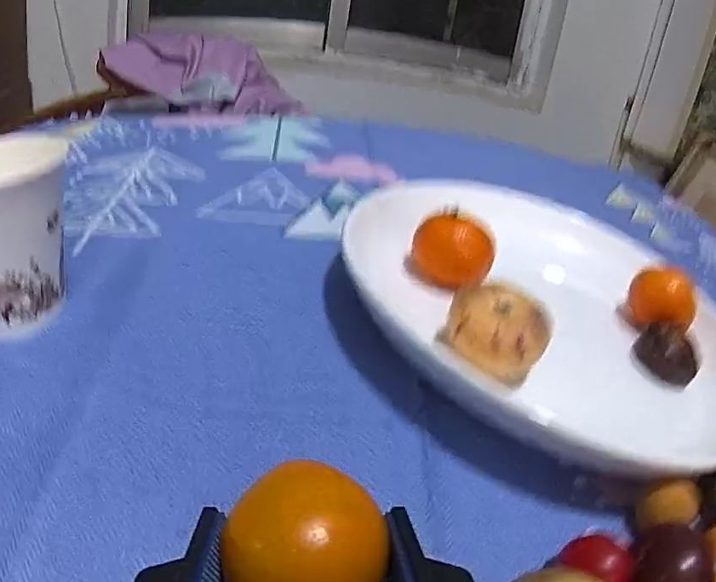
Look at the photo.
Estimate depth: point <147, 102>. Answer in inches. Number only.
40.4
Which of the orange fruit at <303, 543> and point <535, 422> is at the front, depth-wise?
orange fruit at <303, 543>
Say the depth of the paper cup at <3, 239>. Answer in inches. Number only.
7.2
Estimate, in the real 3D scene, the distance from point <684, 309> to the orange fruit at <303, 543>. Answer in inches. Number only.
11.2
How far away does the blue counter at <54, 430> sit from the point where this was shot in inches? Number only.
6.7
